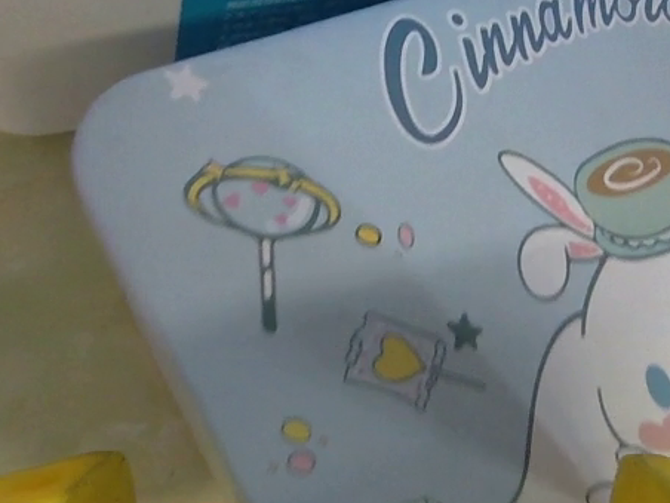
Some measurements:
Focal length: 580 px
**Question:** Right or left: which way to slide the gripper toward the blue rectangular cartoon-print tin at (461, 245)?
**Answer:** right

**Question:** Ignoring left-right and up-down, how far ahead of the fingers along the tool axis is the blue rectangular cartoon-print tin at (461, 245) (cm)? Leave out the unit.
**Answer:** 1.7

**Question:** Please tell me how far I should go up or down in the gripper's frame to center on the blue rectangular cartoon-print tin at (461, 245). Measure in cm. Leave out the unit. Positive means up.
**Answer:** 2.8

